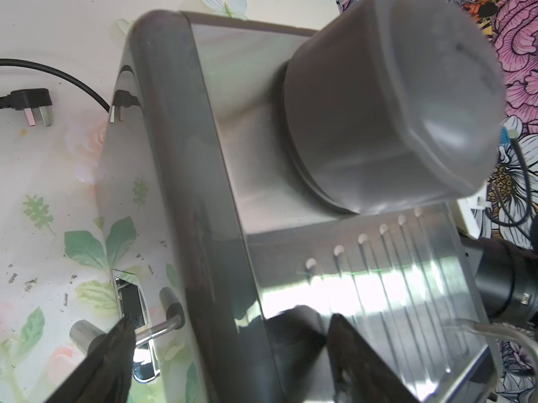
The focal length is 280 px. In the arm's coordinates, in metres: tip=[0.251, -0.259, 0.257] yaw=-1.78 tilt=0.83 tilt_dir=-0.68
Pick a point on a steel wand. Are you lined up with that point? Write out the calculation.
Steel wand: pixel (144, 335)
Going straight down, the gripper lands at: (234, 333)
Gap right in the image ≈ -0.020 m
Gap up in the image ≈ -0.010 m
Image right, in the arm's axes = (cos(yaw), sin(yaw)) = (cos(-1.78), sin(-1.78)) = (-0.208, -0.978)
Image up, in the arm's axes = (-sin(yaw), cos(yaw)) = (0.978, -0.208)
Move = gap right × image right + gap up × image up = -0.020 × (-0.208, -0.978) + (-0.010) × (0.978, -0.208) = (-0.006, 0.022) m
New position = tip + move = (0.251, -0.259) + (-0.006, 0.022) = (0.245, -0.237) m
Distance to move = √((-0.006)² + 0.022²) = 0.023 m
Lined up (within 0.02 m)? 0.023 ≥ 0.02, so no
